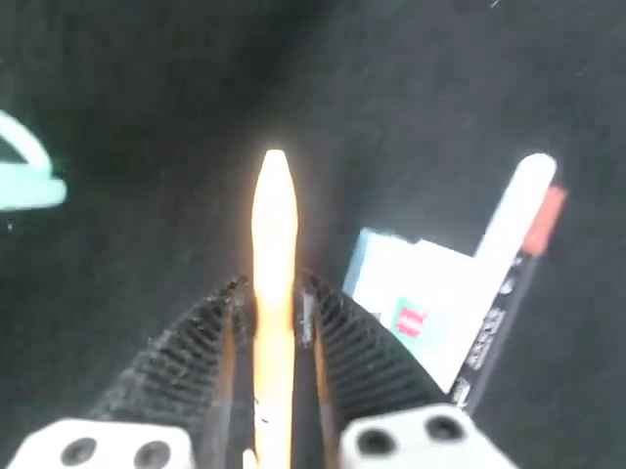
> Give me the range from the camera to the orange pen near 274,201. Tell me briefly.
13.0 cm.
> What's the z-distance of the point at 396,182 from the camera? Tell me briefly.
Maybe 15.9 cm.
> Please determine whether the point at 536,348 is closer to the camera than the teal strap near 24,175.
No.
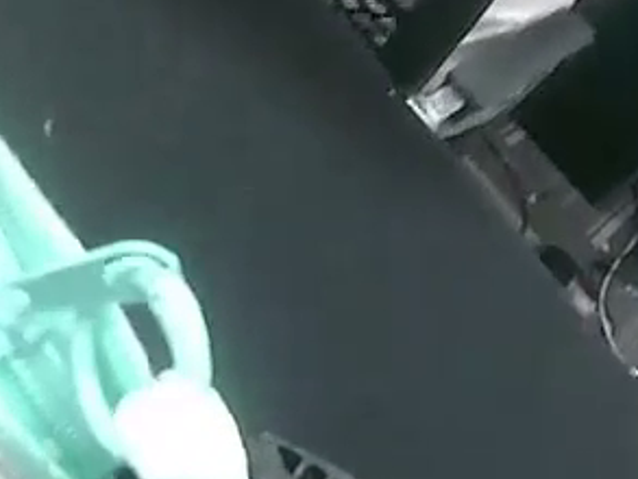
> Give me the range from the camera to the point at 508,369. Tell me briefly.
44.9 cm.
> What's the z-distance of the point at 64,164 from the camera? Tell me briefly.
Maybe 38.5 cm.
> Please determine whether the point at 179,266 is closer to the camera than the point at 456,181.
Yes.
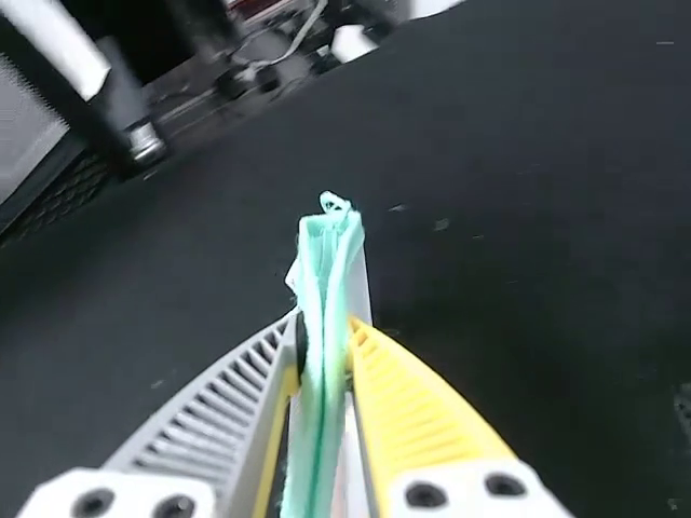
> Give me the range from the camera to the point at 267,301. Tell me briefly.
30.3 cm.
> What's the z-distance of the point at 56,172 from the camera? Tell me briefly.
Maybe 39.2 cm.
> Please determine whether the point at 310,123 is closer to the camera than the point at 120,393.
No.
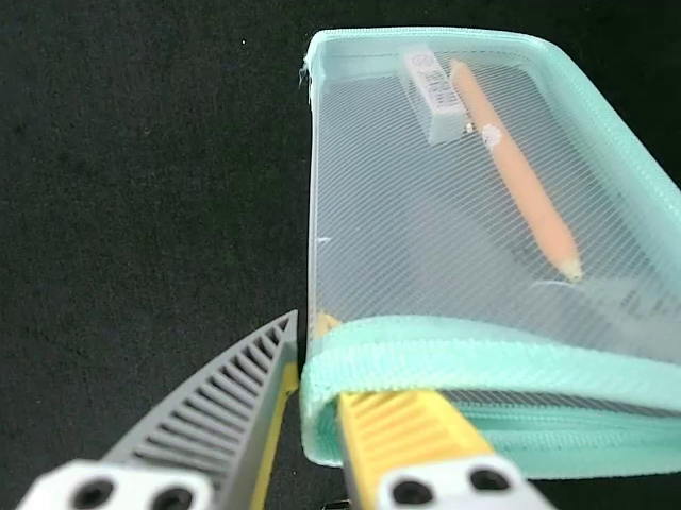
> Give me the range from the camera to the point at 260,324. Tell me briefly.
27.2 cm.
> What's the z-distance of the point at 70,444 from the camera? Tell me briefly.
Maybe 28.5 cm.
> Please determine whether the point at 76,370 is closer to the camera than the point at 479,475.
No.
